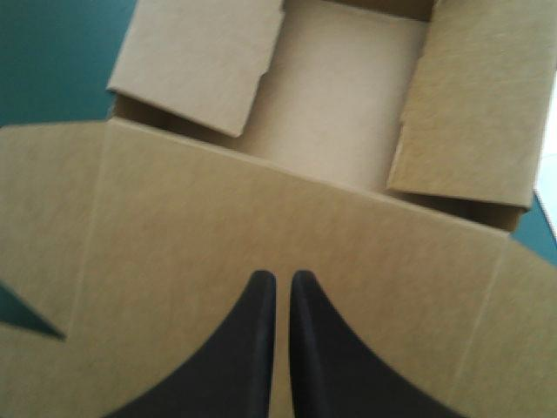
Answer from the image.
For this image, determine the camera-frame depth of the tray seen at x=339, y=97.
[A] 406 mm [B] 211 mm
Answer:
[A]
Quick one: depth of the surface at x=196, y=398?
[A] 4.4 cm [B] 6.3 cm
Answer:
[B]
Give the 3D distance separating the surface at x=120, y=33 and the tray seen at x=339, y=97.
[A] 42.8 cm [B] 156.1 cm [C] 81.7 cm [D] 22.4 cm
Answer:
[D]
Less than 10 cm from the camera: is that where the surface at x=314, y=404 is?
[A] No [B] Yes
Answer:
[B]
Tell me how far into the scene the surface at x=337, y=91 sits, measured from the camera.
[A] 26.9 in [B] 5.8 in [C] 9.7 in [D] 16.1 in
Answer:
[D]
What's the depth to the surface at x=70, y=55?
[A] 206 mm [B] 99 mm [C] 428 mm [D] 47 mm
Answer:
[C]
